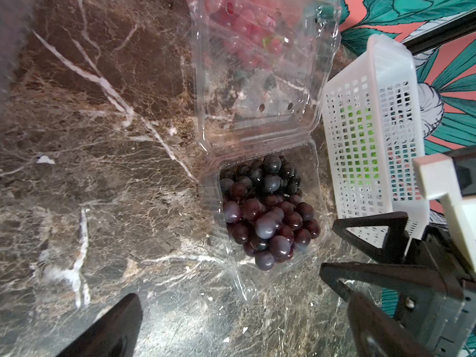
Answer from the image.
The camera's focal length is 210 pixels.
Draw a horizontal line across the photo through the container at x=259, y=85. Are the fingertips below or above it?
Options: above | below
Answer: below
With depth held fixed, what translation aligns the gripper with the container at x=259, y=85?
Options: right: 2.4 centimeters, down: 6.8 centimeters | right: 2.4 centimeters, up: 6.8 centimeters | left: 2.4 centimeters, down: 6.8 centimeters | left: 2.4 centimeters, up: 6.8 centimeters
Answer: right: 2.4 centimeters, up: 6.8 centimeters
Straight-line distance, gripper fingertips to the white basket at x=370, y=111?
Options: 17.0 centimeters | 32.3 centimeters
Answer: 32.3 centimeters
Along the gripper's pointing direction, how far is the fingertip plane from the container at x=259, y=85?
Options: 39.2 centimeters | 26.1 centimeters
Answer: 26.1 centimeters
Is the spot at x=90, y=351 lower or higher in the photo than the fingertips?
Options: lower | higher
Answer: lower
